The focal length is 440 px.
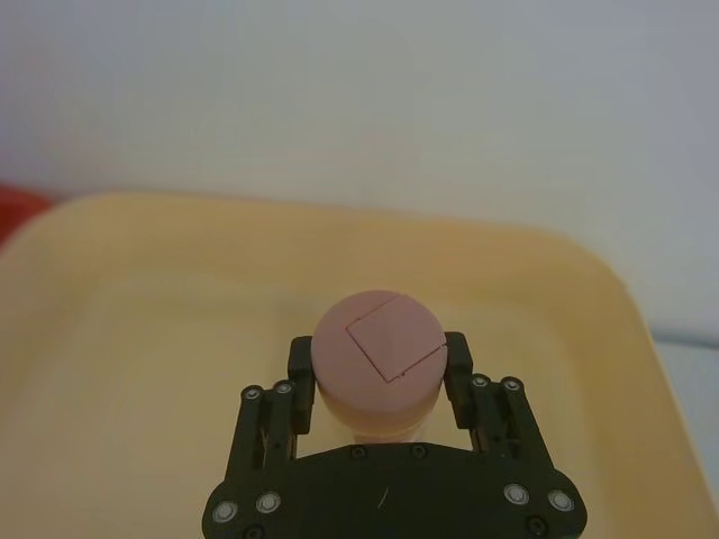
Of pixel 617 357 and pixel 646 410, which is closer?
pixel 646 410

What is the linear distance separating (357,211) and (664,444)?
0.196 metres

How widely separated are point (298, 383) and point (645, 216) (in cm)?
21.5

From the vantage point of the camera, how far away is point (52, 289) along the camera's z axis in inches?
11.00

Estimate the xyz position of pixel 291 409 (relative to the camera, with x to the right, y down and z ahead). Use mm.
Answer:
(-23, 46, 144)

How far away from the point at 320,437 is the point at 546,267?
0.548ft

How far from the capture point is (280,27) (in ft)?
0.648

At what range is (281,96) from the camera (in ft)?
0.739

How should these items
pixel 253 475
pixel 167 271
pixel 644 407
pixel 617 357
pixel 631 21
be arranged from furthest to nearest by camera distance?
pixel 167 271
pixel 617 357
pixel 644 407
pixel 631 21
pixel 253 475

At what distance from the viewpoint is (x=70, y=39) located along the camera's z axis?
0.224m

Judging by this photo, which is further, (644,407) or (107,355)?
(107,355)

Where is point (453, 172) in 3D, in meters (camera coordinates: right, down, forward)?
(0.050, -0.053, 0.241)

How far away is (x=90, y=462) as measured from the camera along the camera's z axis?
9.84 inches

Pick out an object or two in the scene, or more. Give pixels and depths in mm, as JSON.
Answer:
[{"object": "pink-topped pot", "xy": [379, 362], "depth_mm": 158}]

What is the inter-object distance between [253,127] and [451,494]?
209mm

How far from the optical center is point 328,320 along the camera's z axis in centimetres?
16.7

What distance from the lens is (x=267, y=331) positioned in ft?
1.000

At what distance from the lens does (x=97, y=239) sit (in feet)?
0.965
